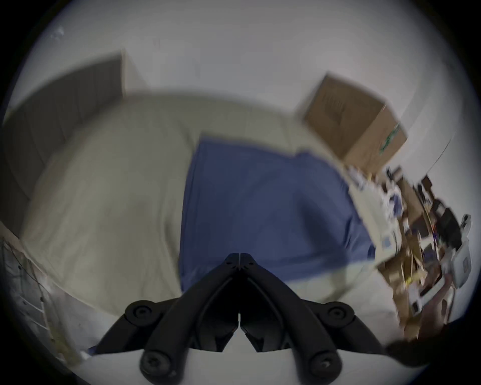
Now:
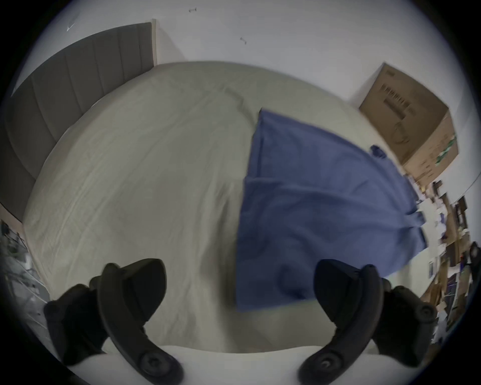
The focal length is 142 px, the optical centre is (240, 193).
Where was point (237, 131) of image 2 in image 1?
[182, 158]
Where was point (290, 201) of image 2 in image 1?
[212, 199]
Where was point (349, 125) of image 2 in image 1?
[281, 136]
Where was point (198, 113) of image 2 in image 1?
[156, 146]
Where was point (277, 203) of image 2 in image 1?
[202, 200]
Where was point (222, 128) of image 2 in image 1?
[171, 156]
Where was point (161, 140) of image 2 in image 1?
[133, 168]
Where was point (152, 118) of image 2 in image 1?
[124, 151]
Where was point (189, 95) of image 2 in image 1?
[149, 129]
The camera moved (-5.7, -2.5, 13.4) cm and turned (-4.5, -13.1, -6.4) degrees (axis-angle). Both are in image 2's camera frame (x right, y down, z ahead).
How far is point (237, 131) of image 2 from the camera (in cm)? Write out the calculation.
Match in image 1: (182, 158)
Lens distortion: too large to triangulate
Estimated depth ≈ 24.2 cm
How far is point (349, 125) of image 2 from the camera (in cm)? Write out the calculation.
Match in image 1: (281, 136)
Lens distortion: too large to triangulate
Estimated depth ≈ 39.2 cm
